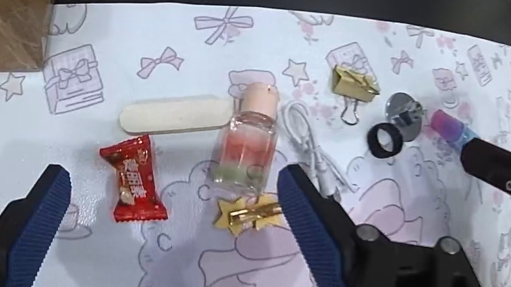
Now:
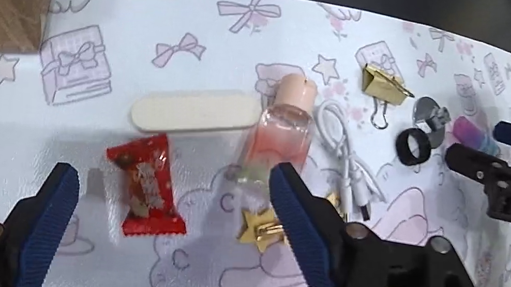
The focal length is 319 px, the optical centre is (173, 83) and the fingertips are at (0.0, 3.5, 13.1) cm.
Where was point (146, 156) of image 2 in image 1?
[131, 154]
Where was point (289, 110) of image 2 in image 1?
[254, 112]
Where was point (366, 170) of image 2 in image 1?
[333, 162]
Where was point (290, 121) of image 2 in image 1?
[256, 124]
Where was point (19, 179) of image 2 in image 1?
[29, 176]
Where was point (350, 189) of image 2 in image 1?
[316, 179]
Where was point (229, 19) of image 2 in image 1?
[205, 32]
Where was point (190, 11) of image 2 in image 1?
[170, 27]
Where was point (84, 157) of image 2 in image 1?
[82, 156]
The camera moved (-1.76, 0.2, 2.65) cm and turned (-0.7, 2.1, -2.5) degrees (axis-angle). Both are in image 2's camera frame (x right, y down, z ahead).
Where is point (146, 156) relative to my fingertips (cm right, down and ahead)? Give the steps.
In image 1: (131, 154)
Lens distortion: small
Without the rotation = (131, 154) rotated by (0.7, -2.1, 2.5) degrees = (116, 148)
Parallax in x = 116 − 146 = -30 px
Pixels from centre = 116 − 173 = -57 px
Depth = (focal length × move right − pixels from centre × move ahead) ÷ parallax = (319 × (-1.76) − (-57) × 2.65) ÷ (-30) = (-561.44 − (-151.05)) ÷ (-30) = -410.39 ÷ (-30) = 13.7 cm
Right of the camera = (x − centre x) × depth ÷ focal length = (146 − 173) × 13.7 ÷ 319 = -1.2 cm
Down from the camera = (y − centre y) × depth ÷ focal length = (156 − 83) × 13.7 ÷ 319 = 3.1 cm
From the fingertips = (right, down, depth) − fingertips = (-1.2, 3.1, 13.7) − (0.0, 3.5, 13.1) = (-1.2, -0.4, 0.6) cm
Between the fingers? maybe
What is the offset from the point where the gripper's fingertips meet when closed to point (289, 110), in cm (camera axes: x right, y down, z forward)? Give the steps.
In image 1: (254, 112)
Lens distortion: small
Without the rotation = (254, 112) rotated by (0.7, -2.1, 2.5) degrees = (240, 111)
Parallax in x = 240 − 289 = -49 px
Pixels from centre = 240 − 173 = 67 px
Depth = (focal length × move right − pixels from centre × move ahead) ÷ parallax = (319 × (-1.76) − 67 × 2.65) ÷ (-49) = (-561.44 − 177.55) ÷ (-49) = -738.99 ÷ (-49) = 15.1 cm
Right of the camera ≈ 5.8 cm
Down from the camera ≈ 1.4 cm
From the fingertips = (right, down, depth) − fingertips = (5.8, 1.4, 15.1) − (0.0, 3.5, 13.1) = (5.8, -2.1, 2.0) cm
Between the fingers? no
